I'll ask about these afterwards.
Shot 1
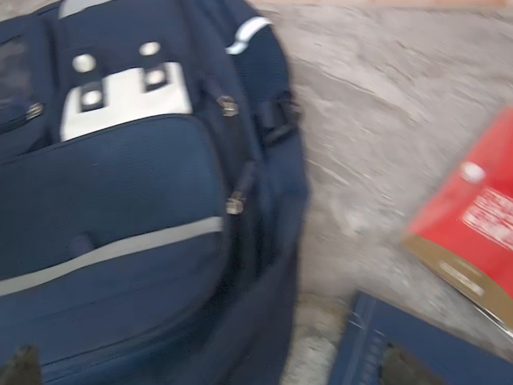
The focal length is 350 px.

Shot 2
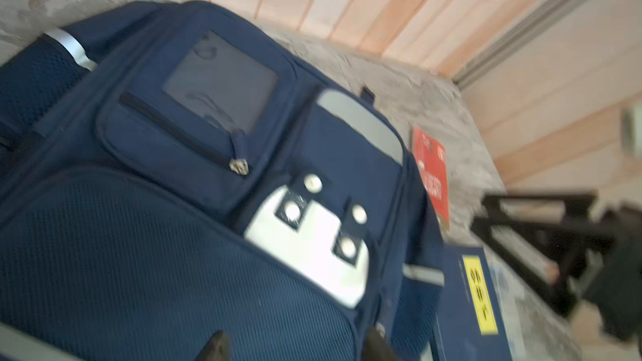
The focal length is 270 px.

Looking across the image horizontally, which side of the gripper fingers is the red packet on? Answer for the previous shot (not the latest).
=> Right.
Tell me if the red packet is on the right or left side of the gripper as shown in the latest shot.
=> Right.
